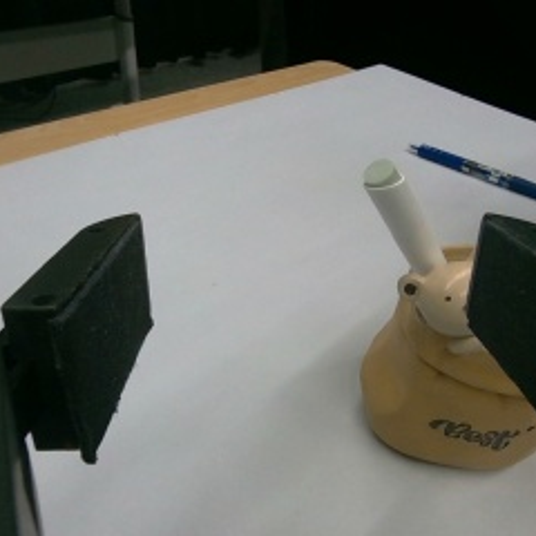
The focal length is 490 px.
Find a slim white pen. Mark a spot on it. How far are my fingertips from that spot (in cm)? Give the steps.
Where the fingertips would meet: at (295, 247), depth ≈ 10.8 cm
Slim white pen: at (385, 184), depth ≈ 15.3 cm
Ahead = object depth - fingertip depth = 15.3 - 10.8 = 4.5 cm
Right of the fingertips ≈ 3.0 cm
Down from the fingertips ≈ -2.2 cm
Distance = √(ahead² + right² + down²) = √(4.5² + 3.0² + (-2.2)²) = 5.8 cm
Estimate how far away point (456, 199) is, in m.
0.401
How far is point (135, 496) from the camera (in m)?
0.198
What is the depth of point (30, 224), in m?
0.333
